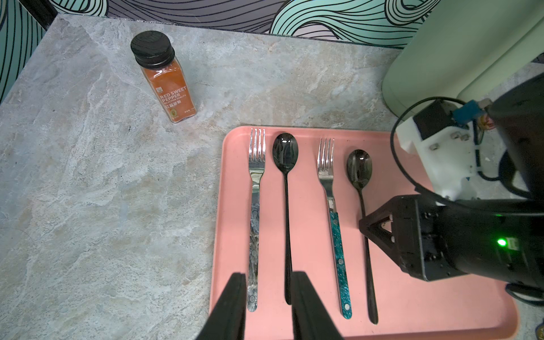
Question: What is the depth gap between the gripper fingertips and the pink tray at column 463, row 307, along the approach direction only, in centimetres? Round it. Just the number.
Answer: 8

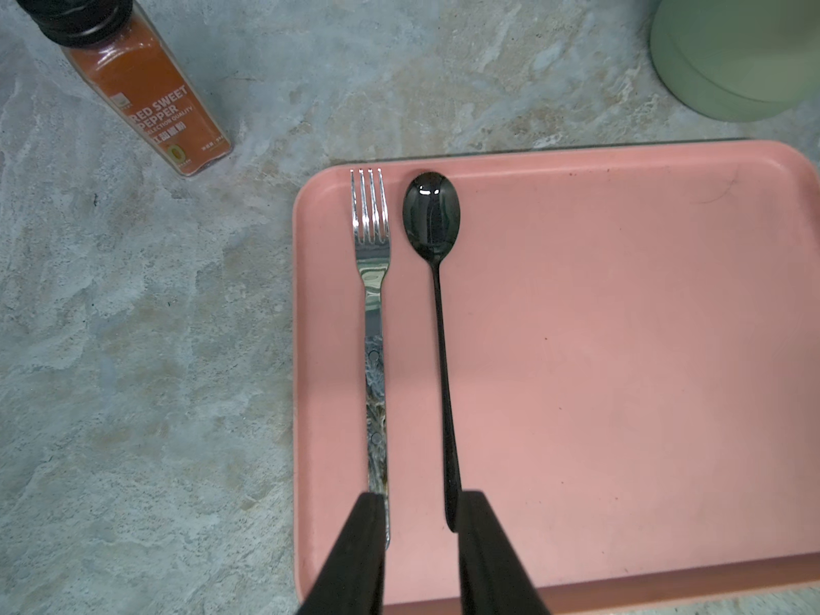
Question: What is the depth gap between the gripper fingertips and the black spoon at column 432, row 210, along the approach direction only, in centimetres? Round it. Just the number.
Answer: 17

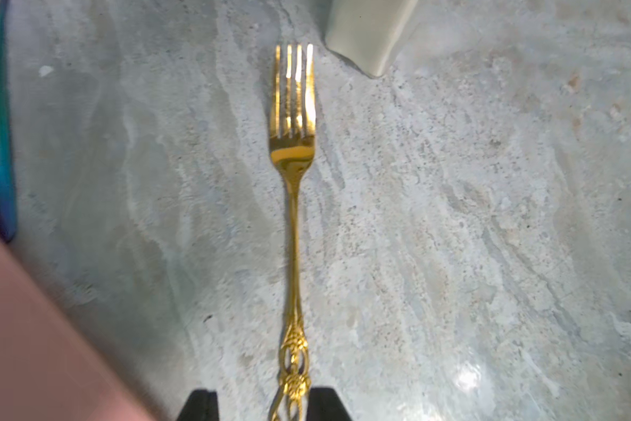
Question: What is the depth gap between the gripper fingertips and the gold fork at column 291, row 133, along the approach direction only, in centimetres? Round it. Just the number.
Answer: 15

